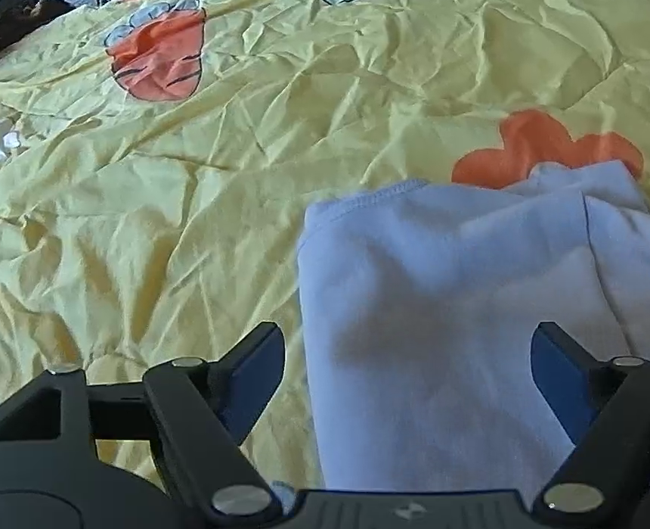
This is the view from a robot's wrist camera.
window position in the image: window not found
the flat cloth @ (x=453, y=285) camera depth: 7.6 inches
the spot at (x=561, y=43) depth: 12.8 inches
